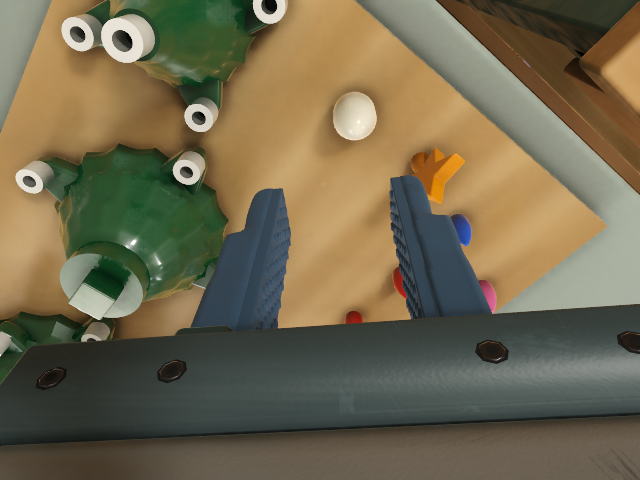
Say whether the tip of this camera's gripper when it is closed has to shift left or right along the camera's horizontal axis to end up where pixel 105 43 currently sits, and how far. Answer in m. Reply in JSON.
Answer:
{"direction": "left", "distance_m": 0.081}

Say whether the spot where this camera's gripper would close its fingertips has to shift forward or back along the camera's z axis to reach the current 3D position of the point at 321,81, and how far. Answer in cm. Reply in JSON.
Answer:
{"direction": "forward", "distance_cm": 7.5}

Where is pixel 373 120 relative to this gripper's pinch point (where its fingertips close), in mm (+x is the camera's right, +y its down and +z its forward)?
(20, -48, 63)

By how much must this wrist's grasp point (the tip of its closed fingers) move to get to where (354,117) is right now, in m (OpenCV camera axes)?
(0.010, -0.047, 0.054)

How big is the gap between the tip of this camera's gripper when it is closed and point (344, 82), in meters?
0.104

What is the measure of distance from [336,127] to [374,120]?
0.019 meters

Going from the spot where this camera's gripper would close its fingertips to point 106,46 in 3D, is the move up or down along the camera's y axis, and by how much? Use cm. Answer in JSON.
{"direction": "up", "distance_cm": 5.6}

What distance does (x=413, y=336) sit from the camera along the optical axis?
0.241ft

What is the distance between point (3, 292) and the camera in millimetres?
323

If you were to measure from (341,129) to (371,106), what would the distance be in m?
0.019

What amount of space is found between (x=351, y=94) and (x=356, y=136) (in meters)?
0.024

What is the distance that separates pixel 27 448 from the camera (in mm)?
64

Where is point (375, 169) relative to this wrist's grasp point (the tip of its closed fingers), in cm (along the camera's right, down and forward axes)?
(2.6, -2.9, 10.1)

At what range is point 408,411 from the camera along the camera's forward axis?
0.062 m

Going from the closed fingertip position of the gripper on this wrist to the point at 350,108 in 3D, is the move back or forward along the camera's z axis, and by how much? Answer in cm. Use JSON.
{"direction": "forward", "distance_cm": 5.7}

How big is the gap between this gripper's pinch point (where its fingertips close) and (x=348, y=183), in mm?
109

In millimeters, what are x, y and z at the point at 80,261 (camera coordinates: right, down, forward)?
(-119, 11, 226)

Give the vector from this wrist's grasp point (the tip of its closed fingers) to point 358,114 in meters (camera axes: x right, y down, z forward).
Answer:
(0.012, -0.048, 0.054)

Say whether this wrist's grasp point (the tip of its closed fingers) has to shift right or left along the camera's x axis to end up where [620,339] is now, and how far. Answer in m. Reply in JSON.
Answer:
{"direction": "right", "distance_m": 0.038}

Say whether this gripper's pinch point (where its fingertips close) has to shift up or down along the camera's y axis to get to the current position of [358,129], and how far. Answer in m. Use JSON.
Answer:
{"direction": "up", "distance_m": 0.041}
